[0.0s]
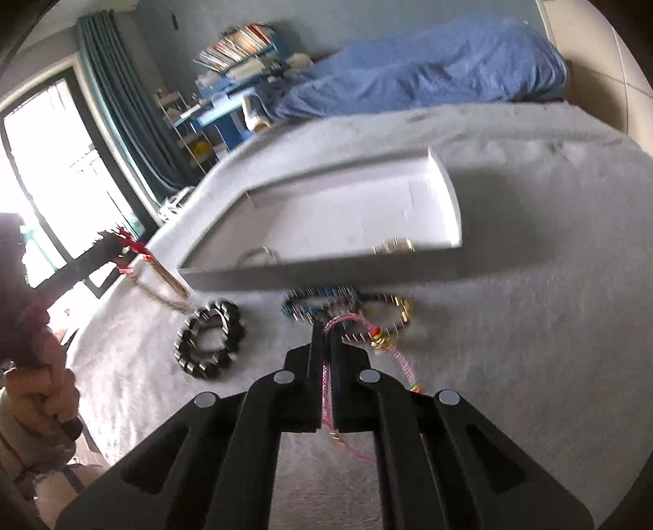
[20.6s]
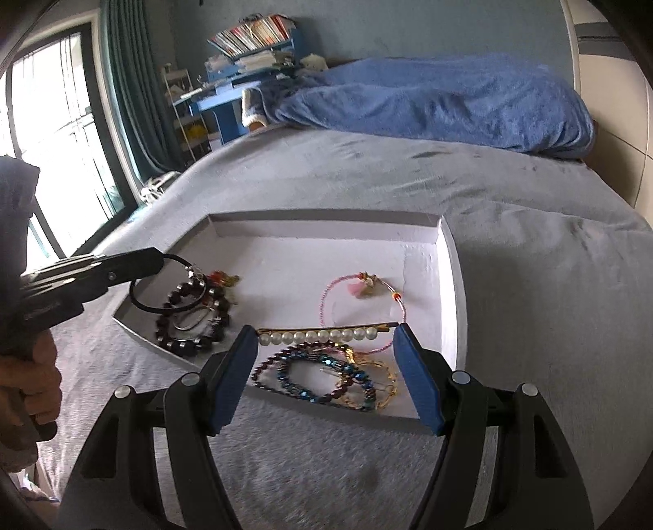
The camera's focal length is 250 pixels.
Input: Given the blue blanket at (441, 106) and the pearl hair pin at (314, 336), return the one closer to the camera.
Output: The pearl hair pin
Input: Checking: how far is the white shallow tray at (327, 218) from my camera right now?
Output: 10.4 inches
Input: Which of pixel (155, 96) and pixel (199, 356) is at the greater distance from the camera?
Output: Pixel (155, 96)
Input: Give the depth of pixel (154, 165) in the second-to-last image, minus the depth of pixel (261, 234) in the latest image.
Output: 49.4 inches
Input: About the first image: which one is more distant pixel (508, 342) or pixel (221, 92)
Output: Pixel (221, 92)
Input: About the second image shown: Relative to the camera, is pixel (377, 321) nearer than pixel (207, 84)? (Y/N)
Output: Y
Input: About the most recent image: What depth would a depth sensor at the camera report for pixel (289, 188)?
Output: 16.9 inches
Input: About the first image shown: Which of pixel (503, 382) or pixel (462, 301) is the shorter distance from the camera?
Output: Pixel (503, 382)
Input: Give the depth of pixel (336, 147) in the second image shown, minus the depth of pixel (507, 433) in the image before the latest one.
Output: 20.6 inches
